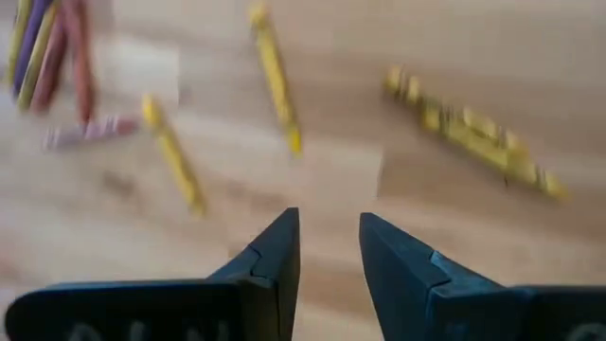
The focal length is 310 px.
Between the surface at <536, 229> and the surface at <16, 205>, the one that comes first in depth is the surface at <536, 229>.
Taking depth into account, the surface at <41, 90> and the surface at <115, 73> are 0.07 m apart.
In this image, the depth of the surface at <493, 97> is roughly 0.17 m.
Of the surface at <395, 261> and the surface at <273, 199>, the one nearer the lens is the surface at <395, 261>.
